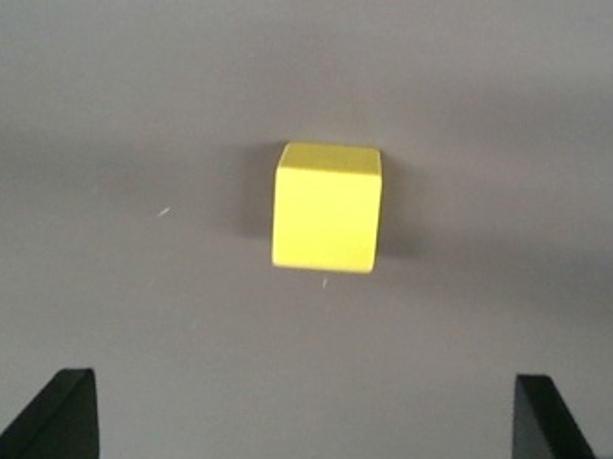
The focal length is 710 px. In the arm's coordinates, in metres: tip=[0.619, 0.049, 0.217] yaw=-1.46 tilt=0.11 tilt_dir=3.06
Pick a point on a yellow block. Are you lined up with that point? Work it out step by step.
Yellow block: at (327, 195)
Going straight down, the gripper lands at: (339, 177)
Gap right in the picture: about -0.006 m
Gap up in the picture: about -0.008 m
Picture right, in the arm's axes = (cos(yaw), sin(yaw)) = (cos(-1.46), sin(-1.46)) = (0.111, -0.994)
Picture up, in the arm's axes = (-sin(yaw), cos(yaw)) = (0.994, 0.111)
Move = gap right * picture right + gap up * picture up = -0.006 * (0.111, -0.994) + (-0.008) * (0.994, 0.111) = (-0.009, 0.005) m
Target = tip + move = (0.619, 0.049) + (-0.009, 0.005) = (0.610, 0.054) m
Length of the move = sqrt((-0.009)^2 + 0.005^2) = 0.010 m
Lined up (within 0.02 m)? 0.010 < 0.02, so yes
